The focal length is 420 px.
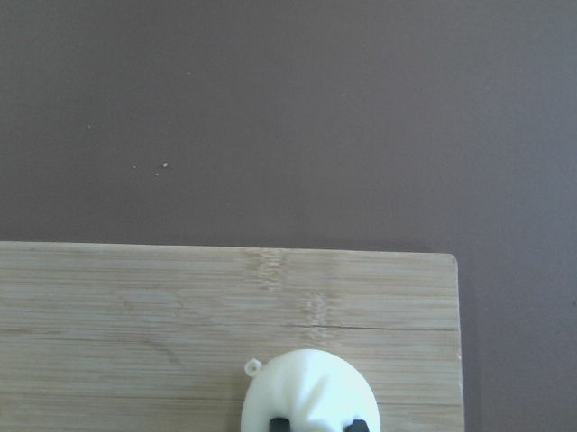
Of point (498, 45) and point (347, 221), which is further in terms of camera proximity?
point (498, 45)

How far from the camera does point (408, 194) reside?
0.213m

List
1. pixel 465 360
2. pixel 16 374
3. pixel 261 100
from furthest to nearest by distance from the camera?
1. pixel 261 100
2. pixel 465 360
3. pixel 16 374

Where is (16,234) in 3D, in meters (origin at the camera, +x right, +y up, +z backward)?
(-0.133, -0.008, -0.205)

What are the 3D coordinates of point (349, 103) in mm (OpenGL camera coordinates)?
(32, 61, -222)

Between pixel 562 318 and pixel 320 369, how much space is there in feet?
0.438

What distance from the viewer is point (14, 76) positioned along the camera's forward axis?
22.1 centimetres

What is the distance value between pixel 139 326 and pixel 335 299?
0.284ft

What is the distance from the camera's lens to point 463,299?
20.4 cm

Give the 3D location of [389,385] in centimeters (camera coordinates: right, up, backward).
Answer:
(4.4, -7.2, -18.1)

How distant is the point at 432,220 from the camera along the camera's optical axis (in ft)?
0.692

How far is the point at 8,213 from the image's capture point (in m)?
0.207

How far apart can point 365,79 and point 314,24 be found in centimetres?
4.2

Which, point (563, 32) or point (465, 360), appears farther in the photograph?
point (563, 32)

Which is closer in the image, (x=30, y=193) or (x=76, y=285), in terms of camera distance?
(x=76, y=285)

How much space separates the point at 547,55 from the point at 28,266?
284mm

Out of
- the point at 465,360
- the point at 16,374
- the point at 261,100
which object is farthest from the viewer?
the point at 261,100

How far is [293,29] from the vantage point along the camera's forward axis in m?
0.229

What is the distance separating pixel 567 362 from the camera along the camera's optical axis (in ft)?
0.654

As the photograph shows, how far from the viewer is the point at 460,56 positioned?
228 mm

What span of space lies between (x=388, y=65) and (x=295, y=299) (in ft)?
0.445

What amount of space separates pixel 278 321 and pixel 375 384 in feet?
0.163

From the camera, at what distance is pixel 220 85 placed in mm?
222
